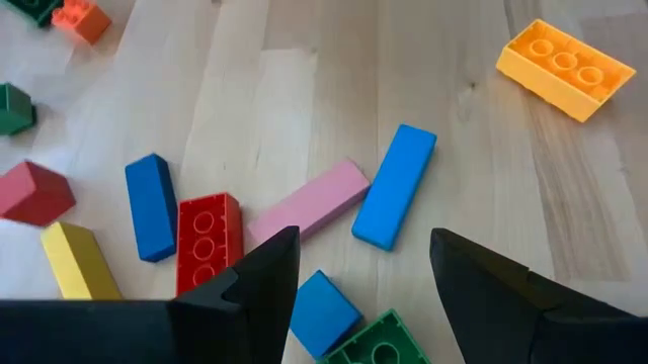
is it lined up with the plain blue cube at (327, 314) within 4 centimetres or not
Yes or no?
no
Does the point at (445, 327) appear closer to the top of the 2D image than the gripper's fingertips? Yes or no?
no
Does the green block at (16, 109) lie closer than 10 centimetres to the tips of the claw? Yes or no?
no
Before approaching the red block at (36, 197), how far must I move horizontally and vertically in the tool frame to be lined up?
left by 20.4 centimetres and down by 2.6 centimetres
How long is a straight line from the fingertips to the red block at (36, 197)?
about 23.0 centimetres
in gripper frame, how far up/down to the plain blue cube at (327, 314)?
down by 5.6 centimetres
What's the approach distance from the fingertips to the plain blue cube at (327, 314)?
about 2.9 centimetres
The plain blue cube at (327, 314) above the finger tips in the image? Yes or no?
no
